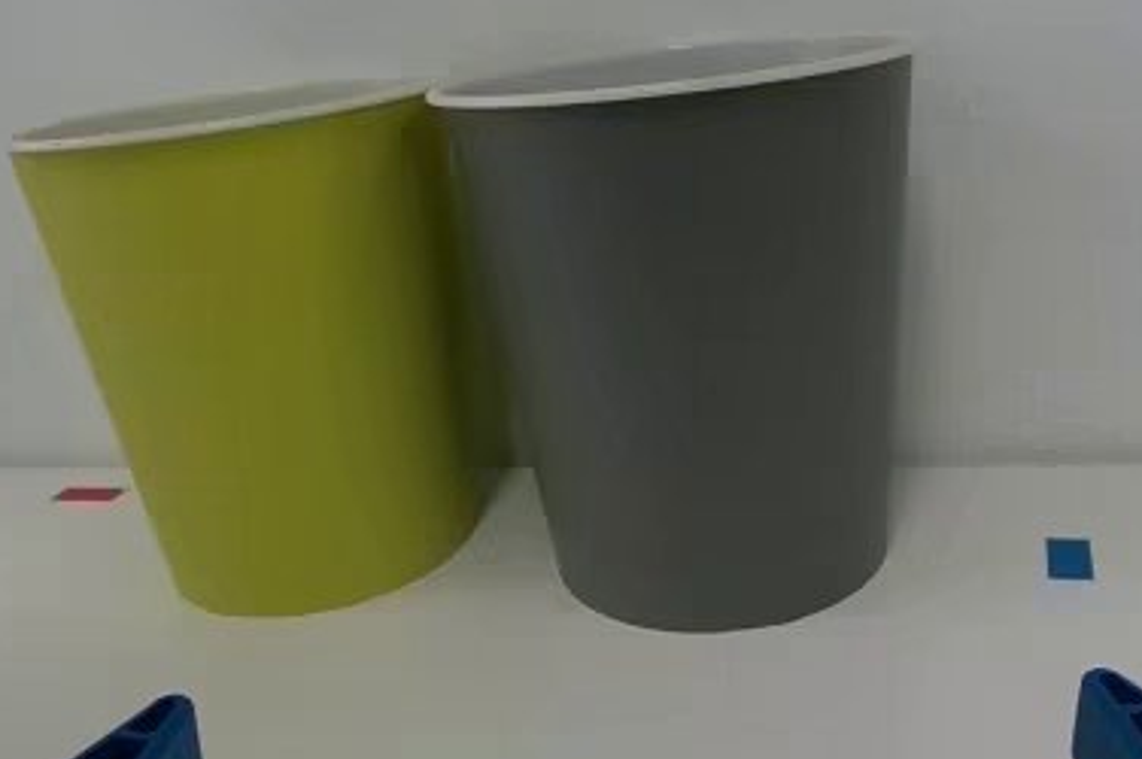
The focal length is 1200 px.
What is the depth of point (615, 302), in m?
0.45
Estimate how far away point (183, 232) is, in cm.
47.3
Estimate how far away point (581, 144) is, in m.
0.42
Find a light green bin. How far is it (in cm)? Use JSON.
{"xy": [265, 356], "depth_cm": 50.2}
